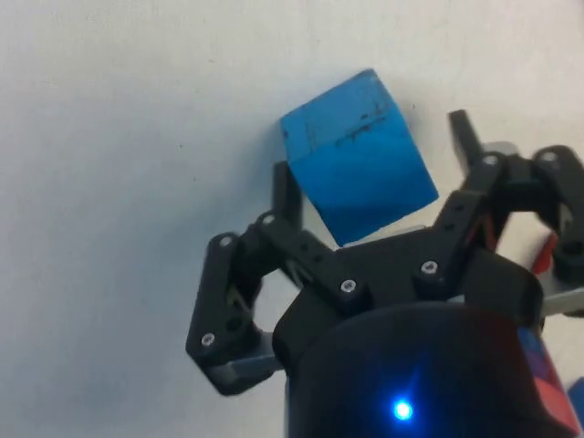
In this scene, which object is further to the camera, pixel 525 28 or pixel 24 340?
pixel 24 340

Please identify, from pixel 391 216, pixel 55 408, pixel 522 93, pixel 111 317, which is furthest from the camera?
pixel 55 408

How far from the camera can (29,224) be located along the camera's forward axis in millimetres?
286

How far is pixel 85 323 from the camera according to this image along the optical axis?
1.059 feet

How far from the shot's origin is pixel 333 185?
0.704 ft

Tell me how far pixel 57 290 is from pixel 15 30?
139 mm

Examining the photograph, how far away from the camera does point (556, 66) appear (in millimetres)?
262

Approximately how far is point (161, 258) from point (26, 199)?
0.072 metres

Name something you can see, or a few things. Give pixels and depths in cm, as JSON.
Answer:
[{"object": "cube", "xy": [356, 151], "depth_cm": 20.9}]

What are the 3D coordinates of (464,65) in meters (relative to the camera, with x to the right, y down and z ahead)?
(0.079, -0.076, 0.258)

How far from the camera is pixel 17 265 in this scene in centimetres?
29.8

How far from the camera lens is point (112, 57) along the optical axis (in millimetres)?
245

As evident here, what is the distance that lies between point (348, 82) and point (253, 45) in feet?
0.149

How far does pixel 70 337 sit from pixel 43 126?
13.1 centimetres

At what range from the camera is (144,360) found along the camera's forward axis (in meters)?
0.342

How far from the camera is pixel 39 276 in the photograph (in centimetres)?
30.3

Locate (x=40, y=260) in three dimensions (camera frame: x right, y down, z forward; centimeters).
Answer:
(-13.5, 1.7, 29.8)

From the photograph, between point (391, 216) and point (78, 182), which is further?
point (78, 182)
